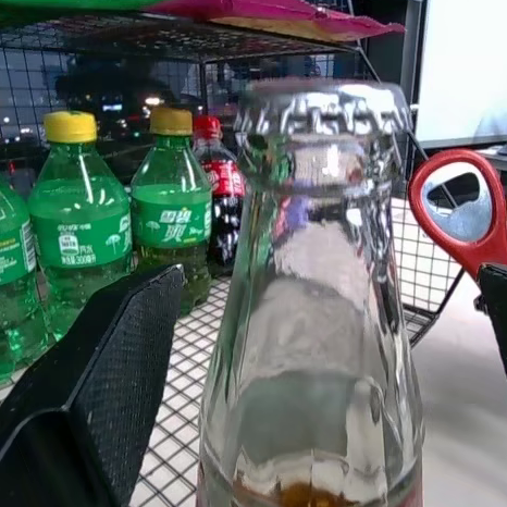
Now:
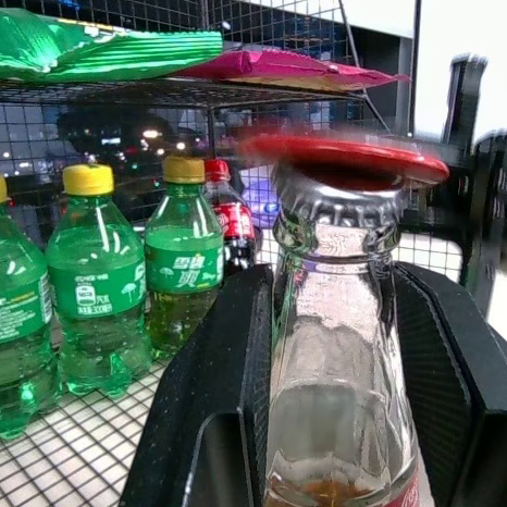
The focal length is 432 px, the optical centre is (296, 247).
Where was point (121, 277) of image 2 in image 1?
[105, 228]
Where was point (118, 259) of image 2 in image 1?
[101, 210]
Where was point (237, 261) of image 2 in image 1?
[228, 218]
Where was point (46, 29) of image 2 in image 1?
out of view
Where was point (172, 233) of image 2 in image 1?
[158, 186]
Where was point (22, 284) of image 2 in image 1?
[2, 230]
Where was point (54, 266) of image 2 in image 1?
[37, 214]
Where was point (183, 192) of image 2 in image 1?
[170, 144]
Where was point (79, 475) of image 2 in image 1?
hidden
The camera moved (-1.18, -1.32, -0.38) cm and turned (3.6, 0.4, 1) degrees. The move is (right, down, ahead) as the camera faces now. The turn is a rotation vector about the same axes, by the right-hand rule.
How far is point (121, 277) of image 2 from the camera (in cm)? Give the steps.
In image 1: (105, 228)
Lens distortion: small
Without the rotation = (105, 228) rotated by (-3.6, -0.4, -1) degrees = (101, 259)
Disparity in x = 101 - 121 = -20 px
Pixels from centre = 101 - 296 = -195 px
Depth = (focal length * move right - pixels from centre * move ahead) / disparity = (432 * (-1.18) - (-195) * (-0.38)) / (-20) = (-509.76 - 74.1) / (-20) = -583.86 / (-20) = 29.2 cm
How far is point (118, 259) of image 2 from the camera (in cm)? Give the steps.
In image 1: (101, 210)
Lens distortion: small
Without the rotation = (101, 210) rotated by (-3.6, -0.4, -1) degrees = (98, 241)
Disparity in x = 98 - 118 = -20 px
Pixels from centre = 98 - 296 = -198 px
Depth = (focal length * move right - pixels from centre * move ahead) / disparity = (432 * (-1.18) - (-198) * (-0.38)) / (-20) = (-509.76 - 75.24) / (-20) = -585 / (-20) = 29.2 cm
